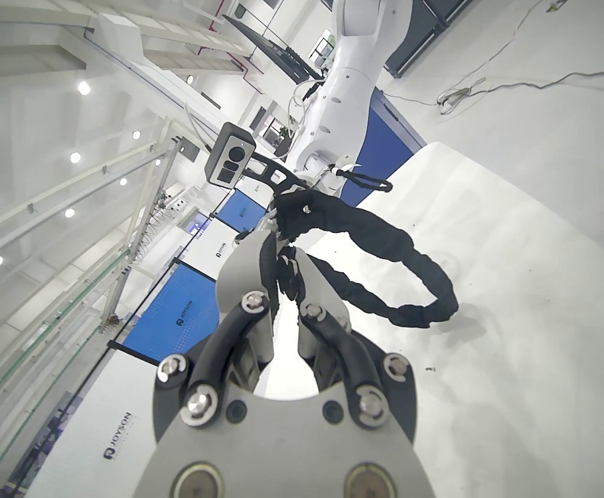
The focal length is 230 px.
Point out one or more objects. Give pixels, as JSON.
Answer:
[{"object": "key", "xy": [285, 276]}]

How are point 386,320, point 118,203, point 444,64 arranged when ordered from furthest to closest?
point 118,203
point 444,64
point 386,320

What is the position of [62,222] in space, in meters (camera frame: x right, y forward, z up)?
(-4.708, 4.403, 0.622)

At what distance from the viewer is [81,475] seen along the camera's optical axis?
5.139ft

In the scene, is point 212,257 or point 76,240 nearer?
point 212,257

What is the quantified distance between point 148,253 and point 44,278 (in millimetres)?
2243

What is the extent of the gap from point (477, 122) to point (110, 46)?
6325mm

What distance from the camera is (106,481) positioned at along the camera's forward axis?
64.91 inches

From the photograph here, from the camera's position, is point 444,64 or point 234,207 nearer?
point 444,64

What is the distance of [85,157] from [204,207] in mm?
2803

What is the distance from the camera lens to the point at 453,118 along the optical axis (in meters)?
1.639

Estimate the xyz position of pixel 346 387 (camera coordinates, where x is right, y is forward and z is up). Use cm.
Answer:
(1.7, 6.6, -4.0)

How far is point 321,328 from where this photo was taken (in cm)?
8.6

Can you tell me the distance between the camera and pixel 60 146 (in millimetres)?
4043

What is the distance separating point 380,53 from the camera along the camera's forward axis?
13.50 inches

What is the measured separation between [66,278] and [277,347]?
280.33 inches

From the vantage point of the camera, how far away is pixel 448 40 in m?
2.494

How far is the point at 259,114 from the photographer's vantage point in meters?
6.291
